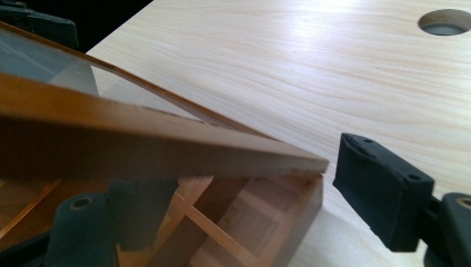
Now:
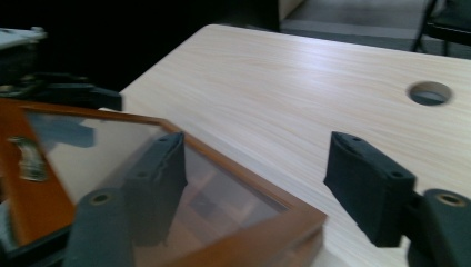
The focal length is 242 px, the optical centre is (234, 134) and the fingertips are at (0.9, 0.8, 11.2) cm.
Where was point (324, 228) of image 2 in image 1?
[323, 179]
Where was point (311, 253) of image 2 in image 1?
[307, 215]
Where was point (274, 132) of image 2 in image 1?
[259, 81]
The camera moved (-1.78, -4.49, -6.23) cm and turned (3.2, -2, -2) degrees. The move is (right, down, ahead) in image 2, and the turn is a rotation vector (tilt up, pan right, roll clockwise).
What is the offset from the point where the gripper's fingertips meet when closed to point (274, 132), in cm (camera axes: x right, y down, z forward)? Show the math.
Same point in image 1: (259, 81)
Lens distortion: small
Corrected for the turn = (259, 81) rotated by (-3.2, 2, 2) degrees = (269, 96)
Disparity in y = 96 − 132 = -36 px
Pixels from centre = 96 − 134 = -38 px
Depth = (focal length × move down − pixels from centre × move ahead) ÷ disparity = (242 × (-4.49) − (-38) × (-6.23)) ÷ (-36) = (-1086.58 − 236.74) ÷ (-36) = -1323.32 ÷ (-36) = 36.8 cm
Right of the camera = (x − centre x) × depth ÷ focal length = (274 − 234) × 36.8 ÷ 242 = 6.1 cm
Down from the camera = (y − centre y) × depth ÷ focal length = (132 − 134) × 36.8 ÷ 242 = -0.3 cm
From the fingertips = (right, down, depth) − fingertips = (6.1, -0.3, 36.8) − (0.9, 0.8, 11.2) = (5.2, -1.1, 25.6) cm
Would the fingertips close on that exact spot? no
